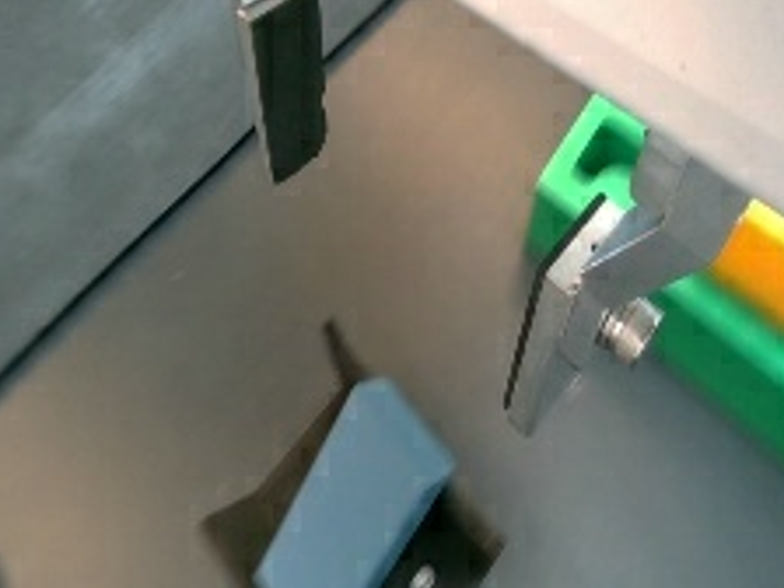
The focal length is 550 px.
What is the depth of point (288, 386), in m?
0.353
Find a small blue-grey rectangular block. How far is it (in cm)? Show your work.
Pixel: (379, 467)
Edge pixels: (298, 493), (396, 555)
Size in pixels = sqrt((396 - 298)^2 + (555 - 493)^2) = 116 px
Real size: about 5.4 cm
Depth = focal length * real size / size in pixels = 550 * 5.4 / 116 = 25.6 cm
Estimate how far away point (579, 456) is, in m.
0.325
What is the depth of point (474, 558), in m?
0.289
